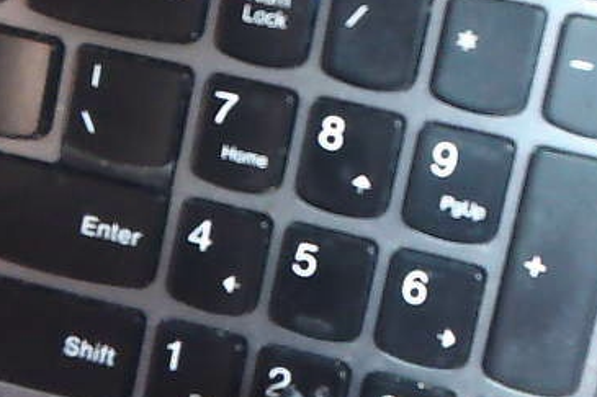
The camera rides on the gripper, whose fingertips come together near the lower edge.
Moving straight along its axis, the tool tip reaches the level of the keypad at pixel x=327, y=206 after 2.1 centimetres.
